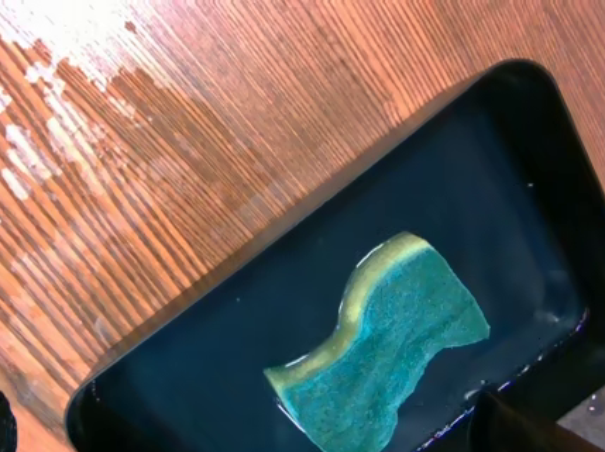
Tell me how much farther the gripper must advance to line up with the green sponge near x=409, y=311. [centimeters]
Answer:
About 12.0 centimeters along the axis.
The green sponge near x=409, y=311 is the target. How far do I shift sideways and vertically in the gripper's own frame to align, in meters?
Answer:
Move the gripper 0.083 meters right and 0.053 meters down.
